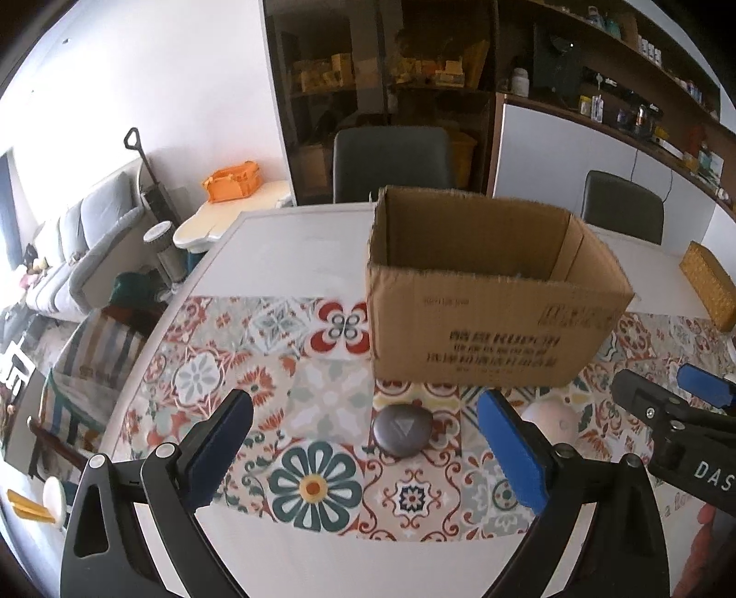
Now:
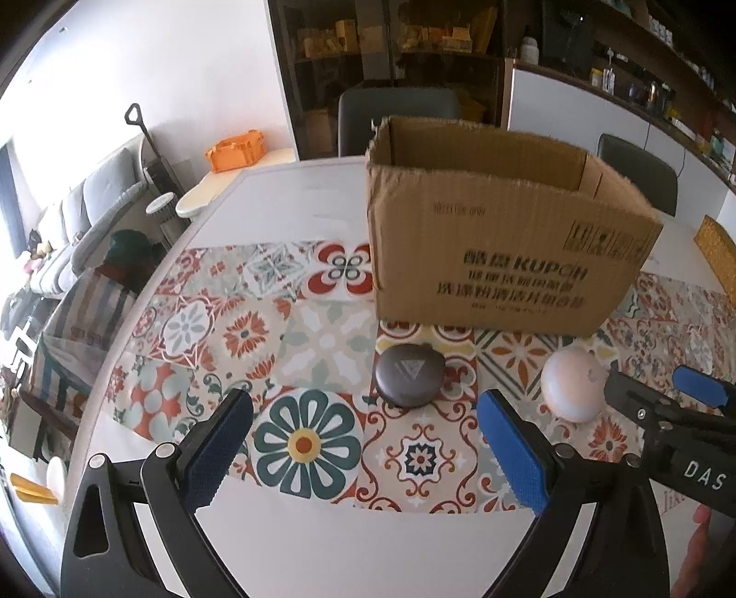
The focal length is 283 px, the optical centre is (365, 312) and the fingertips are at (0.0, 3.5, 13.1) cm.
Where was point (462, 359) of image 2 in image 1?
[447, 413]
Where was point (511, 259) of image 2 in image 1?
[491, 335]
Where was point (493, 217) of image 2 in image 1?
[475, 305]
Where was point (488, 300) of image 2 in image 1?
[471, 365]
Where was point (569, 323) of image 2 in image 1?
[545, 377]
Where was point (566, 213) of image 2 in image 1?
[540, 298]
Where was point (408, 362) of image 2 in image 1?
[401, 421]
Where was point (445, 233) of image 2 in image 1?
[434, 318]
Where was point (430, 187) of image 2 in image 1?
[422, 286]
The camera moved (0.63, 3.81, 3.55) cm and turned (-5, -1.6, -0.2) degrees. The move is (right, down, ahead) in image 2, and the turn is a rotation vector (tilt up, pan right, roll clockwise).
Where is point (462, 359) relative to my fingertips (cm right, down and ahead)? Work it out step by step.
Same point in image 1: (447, 413)
Lens distortion: too large to triangulate
Depth by eye ≈ 24.0 cm
Right of the camera ≈ 8.7 cm
Down from the camera ≈ 4.2 cm
From the fingertips = (right, down, depth) - fingertips = (8.7, 4.2, 24.0) - (0.0, 3.5, 13.1) = (8.7, 0.7, 10.9) cm
Is that point where the fingertips would close? no
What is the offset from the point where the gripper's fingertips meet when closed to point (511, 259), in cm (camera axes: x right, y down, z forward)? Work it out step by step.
Same point in image 1: (491, 335)
Lens distortion: too large to triangulate
Depth by eye ≈ 17.8 cm
Right of the camera ≈ 10.3 cm
Down from the camera ≈ -3.8 cm
From the fingertips = (right, down, depth) - fingertips = (10.3, -3.8, 17.8) - (0.0, 3.5, 13.1) = (10.3, -7.3, 4.7) cm
Is that point where the fingertips would close? no
